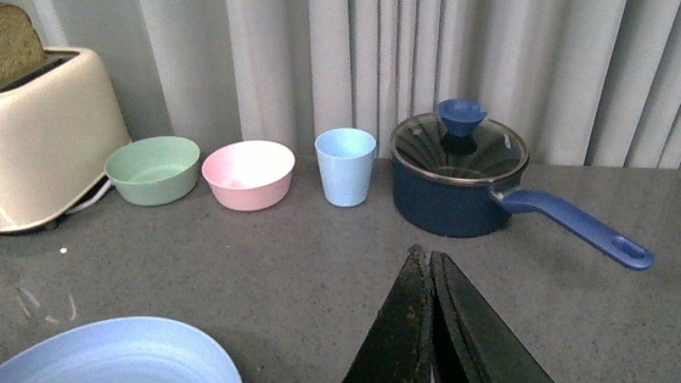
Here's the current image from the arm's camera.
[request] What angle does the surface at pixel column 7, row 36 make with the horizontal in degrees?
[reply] 86
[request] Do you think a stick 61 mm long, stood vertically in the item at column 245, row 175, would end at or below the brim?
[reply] nope
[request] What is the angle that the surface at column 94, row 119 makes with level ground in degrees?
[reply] 86
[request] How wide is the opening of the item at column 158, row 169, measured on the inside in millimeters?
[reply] 110
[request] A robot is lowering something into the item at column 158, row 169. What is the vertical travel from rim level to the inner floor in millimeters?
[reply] 34
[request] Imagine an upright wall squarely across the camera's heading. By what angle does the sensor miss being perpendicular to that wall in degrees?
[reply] 55
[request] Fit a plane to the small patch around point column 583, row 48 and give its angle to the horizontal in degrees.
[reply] 88
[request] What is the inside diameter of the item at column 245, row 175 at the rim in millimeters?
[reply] 107
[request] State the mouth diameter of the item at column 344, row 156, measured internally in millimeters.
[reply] 72
